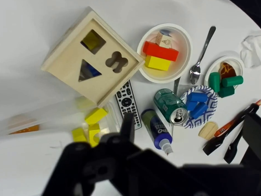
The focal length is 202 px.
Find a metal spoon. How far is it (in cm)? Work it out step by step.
Location: (195, 72)
Edge pixels: (191, 83), (210, 27)
Size in the image = sqrt((210 - 191)**2 + (83 - 27)**2) = 59 px
Physical size ~ 17.0 cm
Distance = focal length * physical size / size in the image = 202 * 17.0 / 59 = 58.2 cm
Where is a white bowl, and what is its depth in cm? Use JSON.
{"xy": [184, 49], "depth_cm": 53.6}
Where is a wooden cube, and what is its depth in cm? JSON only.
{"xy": [96, 60], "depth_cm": 38.4}
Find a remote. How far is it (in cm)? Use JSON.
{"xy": [128, 102], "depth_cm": 57.9}
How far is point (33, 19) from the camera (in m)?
0.447
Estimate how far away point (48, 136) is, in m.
0.505
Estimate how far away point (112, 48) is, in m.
0.382
